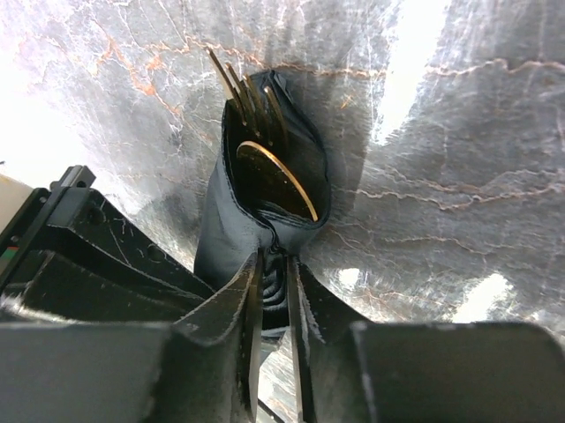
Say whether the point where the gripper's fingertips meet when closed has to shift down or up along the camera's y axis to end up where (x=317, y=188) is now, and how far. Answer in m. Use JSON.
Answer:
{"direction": "up", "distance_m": 0.029}

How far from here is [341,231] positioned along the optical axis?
0.12 meters

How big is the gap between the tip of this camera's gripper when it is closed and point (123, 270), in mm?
67

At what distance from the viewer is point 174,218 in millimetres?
215

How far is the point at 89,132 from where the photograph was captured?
9.01 inches

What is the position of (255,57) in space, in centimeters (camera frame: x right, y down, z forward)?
(-0.8, -4.6, 10.3)

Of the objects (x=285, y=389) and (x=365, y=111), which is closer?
(x=365, y=111)

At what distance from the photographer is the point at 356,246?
0.12 m

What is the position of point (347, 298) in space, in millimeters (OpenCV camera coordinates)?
(28, 36, 143)

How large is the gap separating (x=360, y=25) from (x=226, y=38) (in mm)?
46

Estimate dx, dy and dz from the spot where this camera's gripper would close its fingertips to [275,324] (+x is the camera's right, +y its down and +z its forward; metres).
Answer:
(0.000, 0.031, 0.011)

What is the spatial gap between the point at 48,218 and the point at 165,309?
6.2 centimetres

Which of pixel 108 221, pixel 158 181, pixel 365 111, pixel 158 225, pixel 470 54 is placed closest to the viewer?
pixel 470 54

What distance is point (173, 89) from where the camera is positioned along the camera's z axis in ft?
0.46

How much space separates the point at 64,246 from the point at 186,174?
6.2 centimetres

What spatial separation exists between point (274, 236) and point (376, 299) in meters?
0.04

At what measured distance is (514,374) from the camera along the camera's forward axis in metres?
0.03

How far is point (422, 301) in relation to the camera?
11.5 centimetres

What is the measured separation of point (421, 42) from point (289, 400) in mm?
279

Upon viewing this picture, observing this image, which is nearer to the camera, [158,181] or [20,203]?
[20,203]

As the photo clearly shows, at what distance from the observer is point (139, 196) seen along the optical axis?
0.23 meters

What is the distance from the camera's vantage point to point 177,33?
11.9cm

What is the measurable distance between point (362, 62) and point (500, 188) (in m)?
0.04

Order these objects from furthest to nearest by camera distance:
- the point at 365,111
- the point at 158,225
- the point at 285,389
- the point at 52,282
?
the point at 285,389, the point at 158,225, the point at 52,282, the point at 365,111

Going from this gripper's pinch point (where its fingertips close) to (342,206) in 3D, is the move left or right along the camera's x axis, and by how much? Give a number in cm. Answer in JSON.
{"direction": "right", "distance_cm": 2.2}

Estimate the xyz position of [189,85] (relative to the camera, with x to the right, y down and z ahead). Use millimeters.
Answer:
(-35, -48, 131)

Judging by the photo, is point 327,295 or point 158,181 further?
point 158,181
